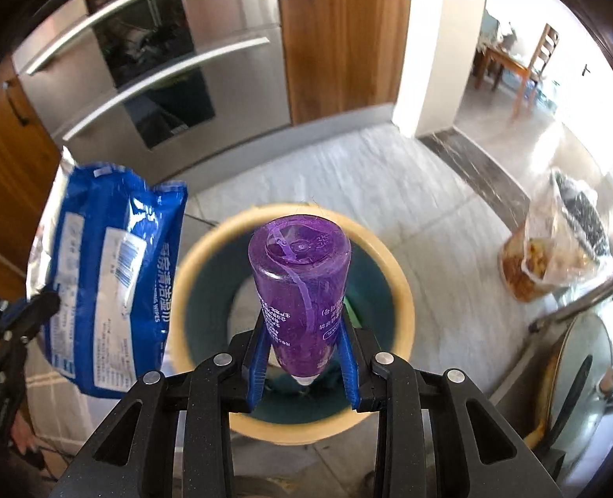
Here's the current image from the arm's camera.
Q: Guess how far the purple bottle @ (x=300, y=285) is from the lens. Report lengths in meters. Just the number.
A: 0.069
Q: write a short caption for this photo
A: a robotic gripper holds an upside-down bottle above a round open container on a tiled floor.
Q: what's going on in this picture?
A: a black gripper with blue tips is holding a see-through bottle over a round container on a grey floor, with a shiny packet to the left and ovens in the background.
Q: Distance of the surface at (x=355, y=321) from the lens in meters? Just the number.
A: 0.355
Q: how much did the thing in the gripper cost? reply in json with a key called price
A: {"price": "can't tell from the photo"}
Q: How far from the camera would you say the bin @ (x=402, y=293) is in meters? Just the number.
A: 0.236
